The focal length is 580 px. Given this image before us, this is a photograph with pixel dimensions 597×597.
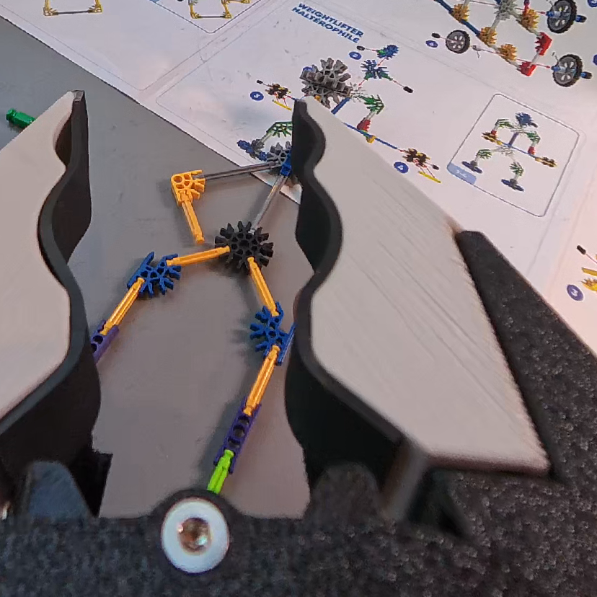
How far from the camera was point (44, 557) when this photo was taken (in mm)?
54

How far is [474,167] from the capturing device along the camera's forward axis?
0.944ft

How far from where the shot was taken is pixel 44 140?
10.3 cm

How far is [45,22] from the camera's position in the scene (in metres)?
0.269

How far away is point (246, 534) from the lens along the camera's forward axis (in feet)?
0.191

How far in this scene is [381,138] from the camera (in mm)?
284

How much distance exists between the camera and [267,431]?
0.202 m

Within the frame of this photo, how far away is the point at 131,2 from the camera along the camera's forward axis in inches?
11.49
